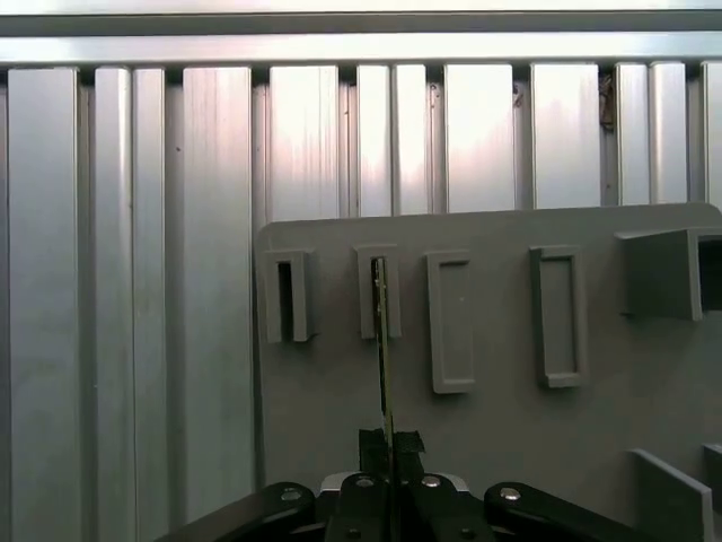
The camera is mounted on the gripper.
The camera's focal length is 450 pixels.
[request] Can you tell how far the spot at pixel (21,133) is from the camera, in centimetres? Round it. Return JSON.
[reply] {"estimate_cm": 20}
[request] Where along the depth axis is the spot at pixel (300,465), counting from the camera, in centimetres? Round it. Return JSON.
[reply] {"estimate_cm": 19}
[request] Give an estimate of the distance between the spot at pixel (163,300) and the spot at pixel (280,377). In centimetres, please. Round it. Return JSON.
[reply] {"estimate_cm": 6}
[request] Not the pixel distance, the real one: how far is the spot at pixel (289,101) from the spot at pixel (300,465), in centimetres? Round it. Return JSON.
[reply] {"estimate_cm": 16}
